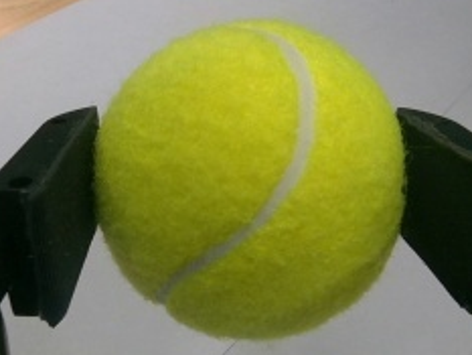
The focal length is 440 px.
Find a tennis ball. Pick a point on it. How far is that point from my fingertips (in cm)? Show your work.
Where the fingertips would meet: at (236, 157), depth ≈ 10.8 cm
Tennis ball: at (250, 155), depth ≈ 8.0 cm
Ahead = object depth − fingertip depth = 8.0 − 10.8 = -2.8 cm
Right of the fingertips ≈ 0.1 cm
Down from the fingertips ≈ 0.1 cm
Total distance = √(ahead² + right² + down²) = √((-2.8)² + 0.1² + 0.1²) = 2.8 cm
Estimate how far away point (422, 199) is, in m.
0.10
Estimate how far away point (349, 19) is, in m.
0.40
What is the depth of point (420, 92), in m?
0.35
